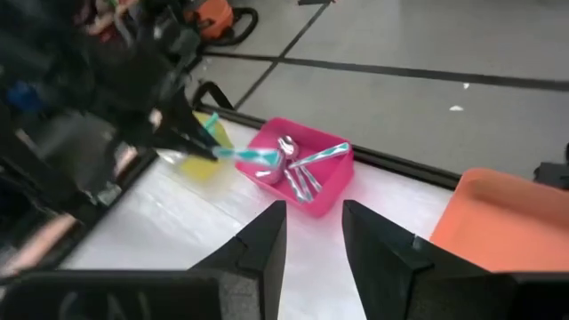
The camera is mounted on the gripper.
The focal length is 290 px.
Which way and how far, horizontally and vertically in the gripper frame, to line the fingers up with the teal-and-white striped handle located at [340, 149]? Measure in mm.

73 mm to the right, 81 mm down

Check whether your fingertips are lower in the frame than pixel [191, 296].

nope

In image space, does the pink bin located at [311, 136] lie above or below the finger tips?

above

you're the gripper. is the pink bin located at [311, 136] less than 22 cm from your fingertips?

nope

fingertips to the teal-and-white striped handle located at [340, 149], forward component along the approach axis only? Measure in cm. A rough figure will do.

roughly 32 cm

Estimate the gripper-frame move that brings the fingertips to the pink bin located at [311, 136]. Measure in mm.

35 mm to the right, 82 mm down, 399 mm forward

